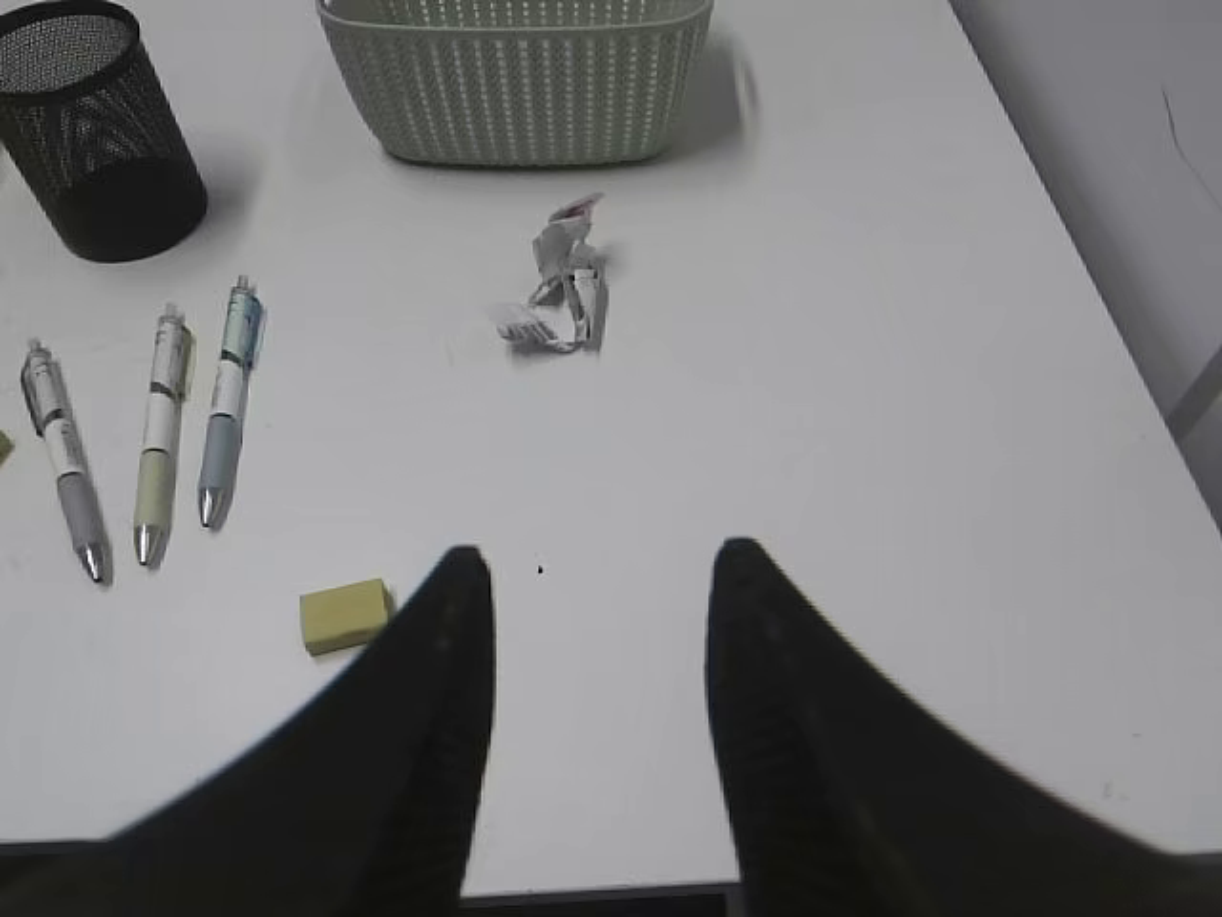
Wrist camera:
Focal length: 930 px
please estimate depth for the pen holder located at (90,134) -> 43.7 cm.
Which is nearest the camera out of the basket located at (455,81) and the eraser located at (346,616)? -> The eraser.
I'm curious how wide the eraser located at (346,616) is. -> 3.1 cm.
